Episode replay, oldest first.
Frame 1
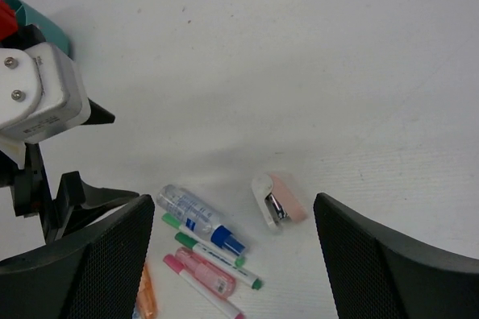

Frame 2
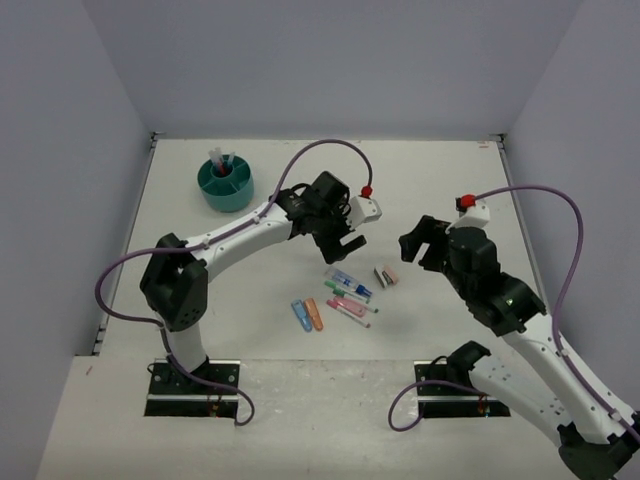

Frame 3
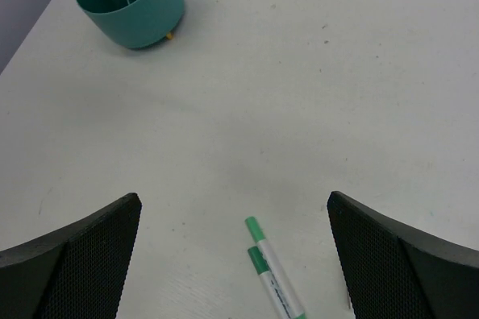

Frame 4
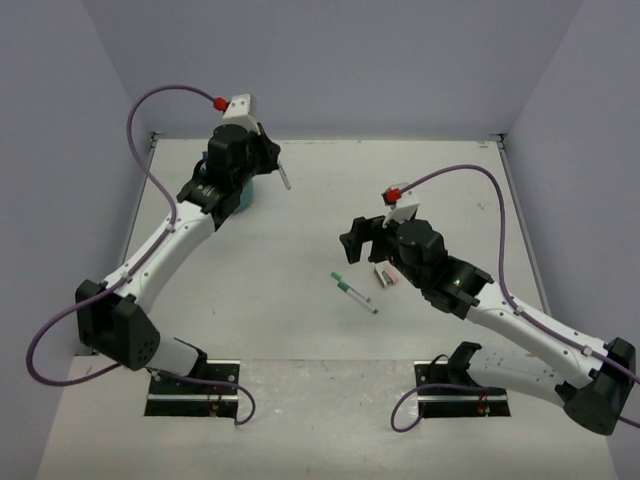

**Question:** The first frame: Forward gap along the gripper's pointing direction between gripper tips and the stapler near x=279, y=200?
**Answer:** 10.3 centimeters

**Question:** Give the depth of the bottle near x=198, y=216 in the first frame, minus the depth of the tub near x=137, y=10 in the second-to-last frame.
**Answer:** -6.6 centimeters

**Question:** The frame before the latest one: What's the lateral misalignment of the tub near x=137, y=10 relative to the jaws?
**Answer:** left: 13.9 centimeters

